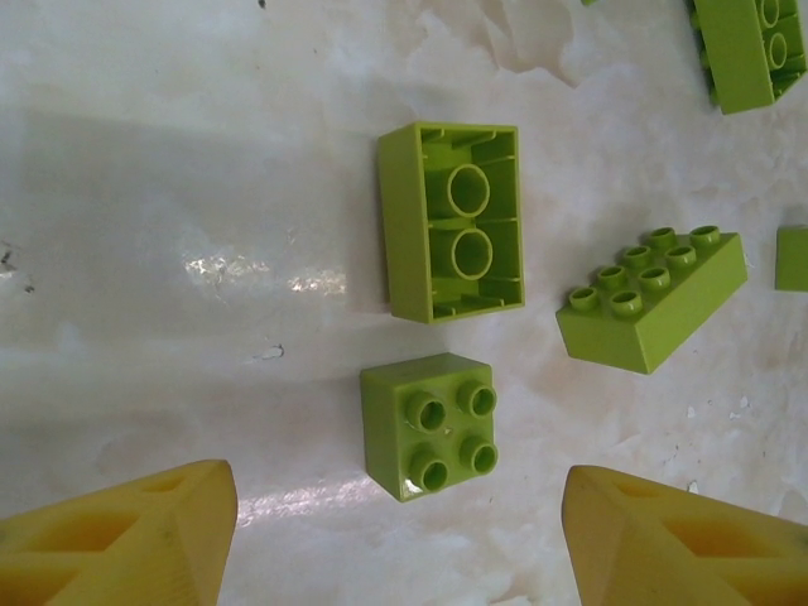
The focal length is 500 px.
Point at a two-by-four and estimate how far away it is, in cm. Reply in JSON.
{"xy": [650, 297], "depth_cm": 15.8}
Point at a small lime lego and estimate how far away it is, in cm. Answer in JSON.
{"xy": [427, 423], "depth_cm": 12.6}
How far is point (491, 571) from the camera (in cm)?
17.2
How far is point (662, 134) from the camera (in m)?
0.196
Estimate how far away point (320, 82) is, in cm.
12.5
